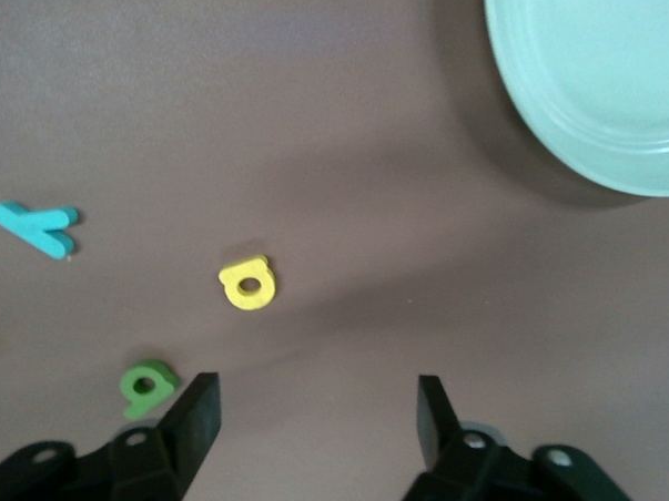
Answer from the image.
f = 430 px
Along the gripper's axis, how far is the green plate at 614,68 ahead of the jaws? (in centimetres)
Still 4.9 cm.
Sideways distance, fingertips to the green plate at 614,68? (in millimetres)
Just about 135 mm to the right.
